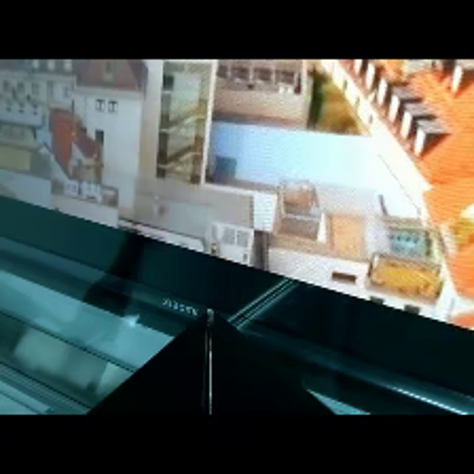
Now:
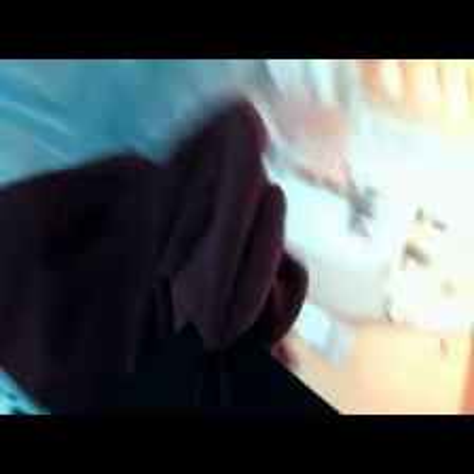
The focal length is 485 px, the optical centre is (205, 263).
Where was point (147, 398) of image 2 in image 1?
on the gripper
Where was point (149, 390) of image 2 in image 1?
on the gripper
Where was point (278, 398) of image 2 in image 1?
on the gripper
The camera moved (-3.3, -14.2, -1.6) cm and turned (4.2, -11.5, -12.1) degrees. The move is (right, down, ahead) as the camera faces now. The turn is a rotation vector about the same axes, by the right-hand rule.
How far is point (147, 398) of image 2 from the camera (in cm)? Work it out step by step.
Same point in image 1: it moves with the camera, so can't triangulate
Depth ≈ 10.5 cm
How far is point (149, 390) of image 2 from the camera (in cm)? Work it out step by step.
Same point in image 1: it moves with the camera, so can't triangulate
Depth ≈ 10.8 cm
